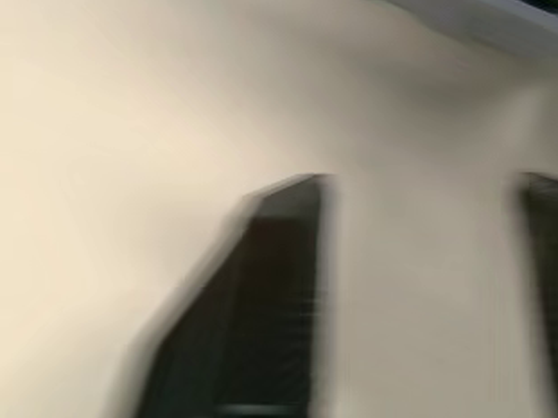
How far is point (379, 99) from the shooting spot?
14.7 cm

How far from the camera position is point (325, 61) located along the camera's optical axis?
0.500 ft

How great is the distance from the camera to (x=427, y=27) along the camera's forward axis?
0.486 feet

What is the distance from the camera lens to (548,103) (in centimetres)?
13.9

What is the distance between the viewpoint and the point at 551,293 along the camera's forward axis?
0.287ft

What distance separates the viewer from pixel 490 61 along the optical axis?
0.14m

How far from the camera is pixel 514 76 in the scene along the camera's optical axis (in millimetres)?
142

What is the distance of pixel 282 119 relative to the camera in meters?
0.15

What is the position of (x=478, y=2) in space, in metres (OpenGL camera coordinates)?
(0.038, 0.039, -0.129)

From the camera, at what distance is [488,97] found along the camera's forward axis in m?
0.14
